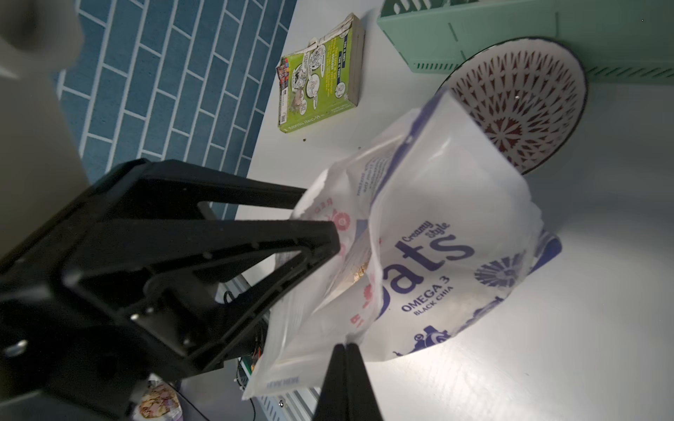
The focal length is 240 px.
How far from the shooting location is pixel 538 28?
0.177 meters

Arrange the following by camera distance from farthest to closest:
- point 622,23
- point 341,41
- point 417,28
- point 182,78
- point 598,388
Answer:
point 182,78
point 341,41
point 417,28
point 598,388
point 622,23

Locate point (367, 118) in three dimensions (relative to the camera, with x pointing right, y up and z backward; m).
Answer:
(0.042, 0.144, -0.368)

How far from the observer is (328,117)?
0.429 meters

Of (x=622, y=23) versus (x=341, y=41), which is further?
(x=341, y=41)

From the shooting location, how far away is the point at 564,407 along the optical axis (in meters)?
0.181

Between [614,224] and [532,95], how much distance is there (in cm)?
11.4

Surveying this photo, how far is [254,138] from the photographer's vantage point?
68.4cm

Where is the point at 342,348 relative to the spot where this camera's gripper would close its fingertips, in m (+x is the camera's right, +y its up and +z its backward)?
(0.000, 0.005, 0.006)

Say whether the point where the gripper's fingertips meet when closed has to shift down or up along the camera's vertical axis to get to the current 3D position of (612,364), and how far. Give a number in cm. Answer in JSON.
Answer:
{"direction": "down", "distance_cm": 4.7}

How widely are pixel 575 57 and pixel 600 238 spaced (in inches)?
5.06

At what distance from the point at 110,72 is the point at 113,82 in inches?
0.64

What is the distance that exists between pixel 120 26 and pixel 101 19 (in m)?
0.024

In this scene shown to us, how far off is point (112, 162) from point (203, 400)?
0.561 metres

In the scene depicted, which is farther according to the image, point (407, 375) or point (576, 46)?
point (407, 375)

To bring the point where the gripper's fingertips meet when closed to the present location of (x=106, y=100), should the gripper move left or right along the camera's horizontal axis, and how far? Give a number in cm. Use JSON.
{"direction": "left", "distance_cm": 46.4}

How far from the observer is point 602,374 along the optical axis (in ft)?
0.559

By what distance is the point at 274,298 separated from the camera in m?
0.104

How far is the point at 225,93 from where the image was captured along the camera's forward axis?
0.602 meters

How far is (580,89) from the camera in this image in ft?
0.563

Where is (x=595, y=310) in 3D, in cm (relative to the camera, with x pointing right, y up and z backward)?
(19.2, -6.5, -17.8)

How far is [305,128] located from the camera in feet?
1.565

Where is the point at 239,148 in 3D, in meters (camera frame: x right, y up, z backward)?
(-0.283, 0.181, -0.664)

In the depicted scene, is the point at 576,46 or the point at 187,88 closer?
the point at 576,46

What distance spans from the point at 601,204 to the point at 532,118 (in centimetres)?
8.3

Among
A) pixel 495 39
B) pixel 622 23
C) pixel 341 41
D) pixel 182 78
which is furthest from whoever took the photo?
pixel 182 78

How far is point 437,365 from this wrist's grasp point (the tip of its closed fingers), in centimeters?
20.3
